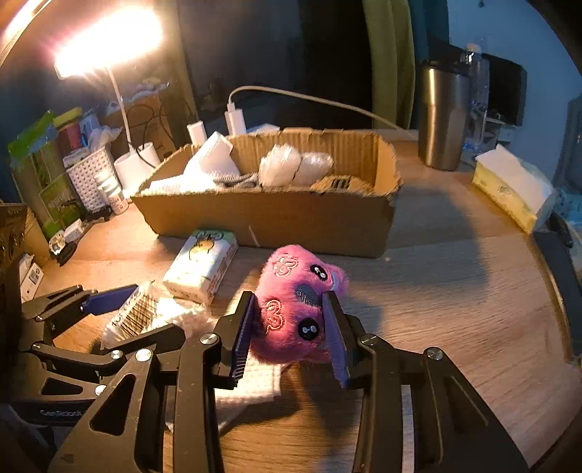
Query: How far do you reckon the surface at 387,164 is from the surface at 449,325 in mm? Leave out the unit.
Result: 143
Query: How far from the camera would you say the surface at 443,293 is in mm? Leave out the unit.
Result: 140
Query: In terms of distance to the camera, which is greater: the surface at 447,139 or the surface at 449,325?
Result: surface at 447,139
Query: How far off is the surface at 387,164 from whoever took this picture in mm? Leave out the unit.
Result: 178
Query: Which sits closer to the camera, the surface at 253,314 or the surface at 295,220, in this frame?
Result: surface at 253,314
Query: Range to the surface at 343,419 in mm? Leave out the unit.
Result: 94
Query: What distance separates the surface at 253,314 from the surface at 343,419 in mm? Leave out the unit.
Result: 83
